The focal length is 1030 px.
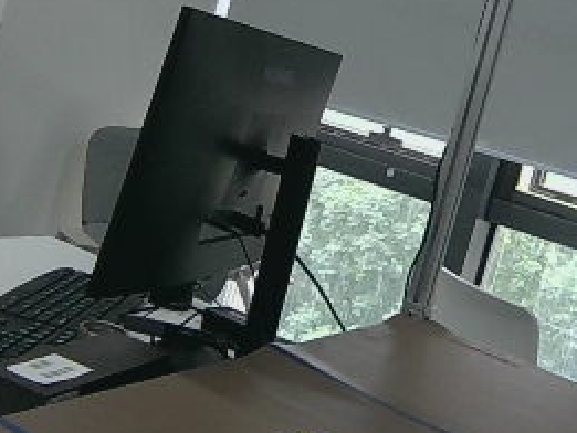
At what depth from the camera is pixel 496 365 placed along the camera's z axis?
134.6 cm

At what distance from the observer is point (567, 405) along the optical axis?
125.8 centimetres

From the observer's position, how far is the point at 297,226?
4.183 feet

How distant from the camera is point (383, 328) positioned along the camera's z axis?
4.532ft

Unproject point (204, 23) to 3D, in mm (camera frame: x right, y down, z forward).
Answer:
(-89, -204, 1076)

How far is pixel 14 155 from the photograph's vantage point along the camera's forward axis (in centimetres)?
249.6

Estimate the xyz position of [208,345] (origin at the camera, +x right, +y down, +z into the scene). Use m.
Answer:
(-0.099, 0.160, 1.306)

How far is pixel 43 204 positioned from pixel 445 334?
4.785 ft

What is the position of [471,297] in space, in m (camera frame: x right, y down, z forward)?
(0.399, 0.175, 2.233)

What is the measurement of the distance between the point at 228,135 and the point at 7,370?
372 millimetres

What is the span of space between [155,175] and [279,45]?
0.269 meters

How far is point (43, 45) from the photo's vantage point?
2.459 metres

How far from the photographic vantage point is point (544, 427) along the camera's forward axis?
1146 millimetres

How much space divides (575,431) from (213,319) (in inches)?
20.59

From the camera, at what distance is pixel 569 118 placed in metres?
2.596

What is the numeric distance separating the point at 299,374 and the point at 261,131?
0.337 meters

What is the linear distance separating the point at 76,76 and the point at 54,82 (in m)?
0.075

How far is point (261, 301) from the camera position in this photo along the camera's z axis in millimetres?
1271
